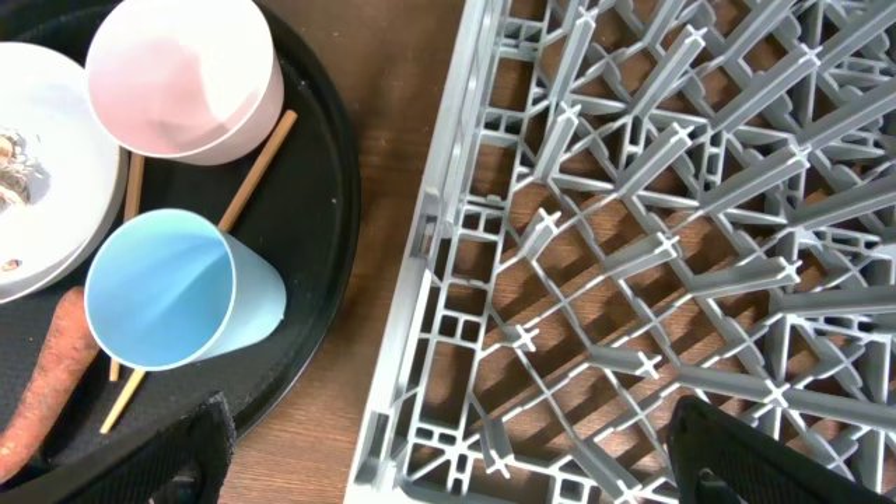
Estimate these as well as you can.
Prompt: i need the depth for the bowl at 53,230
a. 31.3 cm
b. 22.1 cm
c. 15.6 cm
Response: a.

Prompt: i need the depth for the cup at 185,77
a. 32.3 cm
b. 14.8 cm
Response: a.

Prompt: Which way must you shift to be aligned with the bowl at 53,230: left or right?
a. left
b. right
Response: a.

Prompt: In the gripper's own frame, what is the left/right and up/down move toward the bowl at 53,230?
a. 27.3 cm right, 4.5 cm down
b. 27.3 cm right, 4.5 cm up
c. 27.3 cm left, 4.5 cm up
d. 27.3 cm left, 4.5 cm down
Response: d.

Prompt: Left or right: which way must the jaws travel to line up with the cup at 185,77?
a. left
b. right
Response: a.

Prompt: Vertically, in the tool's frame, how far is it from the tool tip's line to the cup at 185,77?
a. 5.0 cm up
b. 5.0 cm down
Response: a.

